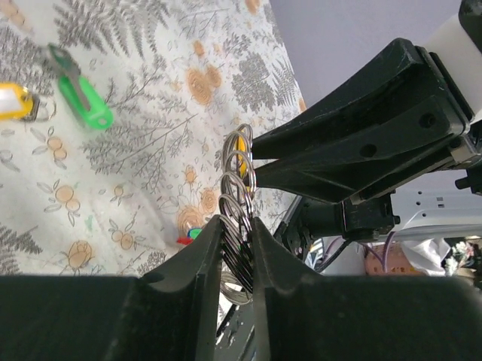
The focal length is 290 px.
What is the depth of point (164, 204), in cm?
27.9
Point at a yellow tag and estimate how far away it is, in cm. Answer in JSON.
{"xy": [16, 98], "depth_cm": 18.5}
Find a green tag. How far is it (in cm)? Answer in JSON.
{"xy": [99, 118], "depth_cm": 22.6}
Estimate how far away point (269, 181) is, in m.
0.196
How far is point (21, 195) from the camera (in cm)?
18.3
